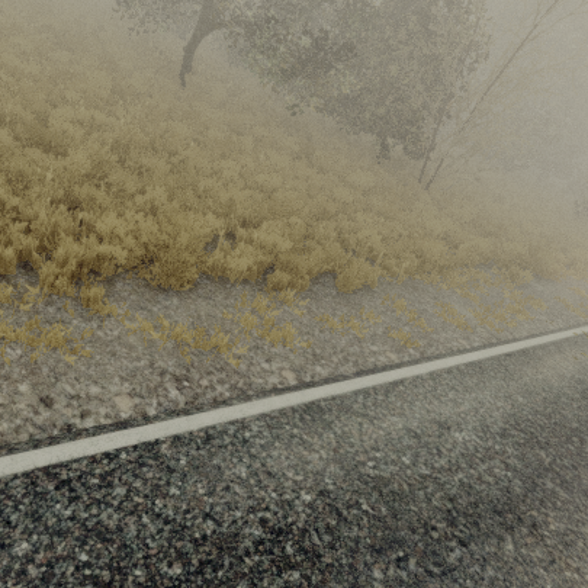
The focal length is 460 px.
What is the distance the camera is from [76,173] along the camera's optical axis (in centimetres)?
653

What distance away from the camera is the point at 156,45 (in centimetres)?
1965

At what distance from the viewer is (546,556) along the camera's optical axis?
170 inches

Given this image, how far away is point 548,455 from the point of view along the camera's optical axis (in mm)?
5824

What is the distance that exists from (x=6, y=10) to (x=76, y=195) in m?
13.3

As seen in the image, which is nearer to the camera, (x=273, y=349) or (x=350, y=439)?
(x=350, y=439)

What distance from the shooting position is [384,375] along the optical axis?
5.96 metres

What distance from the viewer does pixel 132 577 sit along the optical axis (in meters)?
2.64

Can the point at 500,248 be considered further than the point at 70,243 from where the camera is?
Yes

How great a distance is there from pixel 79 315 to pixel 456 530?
13.7ft

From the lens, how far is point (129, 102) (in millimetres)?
12136

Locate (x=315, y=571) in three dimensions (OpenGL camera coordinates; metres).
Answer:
(0.15, -1.97, -3.21)

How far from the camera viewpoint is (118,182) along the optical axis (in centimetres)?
736

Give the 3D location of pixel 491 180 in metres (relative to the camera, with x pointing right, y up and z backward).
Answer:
(10.50, 6.02, -27.27)

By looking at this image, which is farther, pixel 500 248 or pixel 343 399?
pixel 500 248

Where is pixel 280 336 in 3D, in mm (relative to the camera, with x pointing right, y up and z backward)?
(-187, -541, -5818)

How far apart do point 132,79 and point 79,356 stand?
39.8 ft

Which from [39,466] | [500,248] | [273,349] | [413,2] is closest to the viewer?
[39,466]

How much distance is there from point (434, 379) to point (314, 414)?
2.32 metres

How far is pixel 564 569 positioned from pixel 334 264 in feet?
17.0

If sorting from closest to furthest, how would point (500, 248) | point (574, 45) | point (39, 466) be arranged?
point (39, 466)
point (500, 248)
point (574, 45)

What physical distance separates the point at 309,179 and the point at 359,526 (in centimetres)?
957

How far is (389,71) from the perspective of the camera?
16798 millimetres
